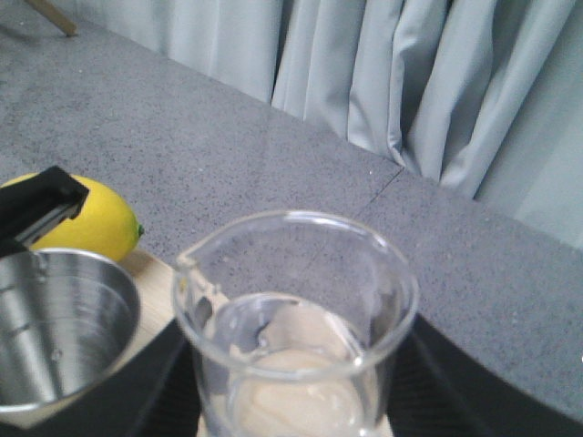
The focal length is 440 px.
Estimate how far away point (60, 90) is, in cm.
51.4
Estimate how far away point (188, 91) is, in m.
0.584
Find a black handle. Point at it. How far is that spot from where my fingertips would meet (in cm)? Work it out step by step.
Where the fingertips would meet: at (297, 329), depth ≈ 11.7 cm
Black handle: at (35, 204), depth ≈ 17.4 cm
Forward = object depth − fingertip depth = 17.4 − 11.7 = 5.7 cm
Right of the fingertips ≈ -10.1 cm
Down from the fingertips ≈ -3.4 cm
Distance = √(forward² + right² + down²) = √(5.7² + (-10.1)² + (-3.4)²) = 12.1 cm
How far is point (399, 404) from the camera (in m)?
0.098
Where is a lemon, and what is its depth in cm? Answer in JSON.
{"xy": [106, 228], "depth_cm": 25.0}
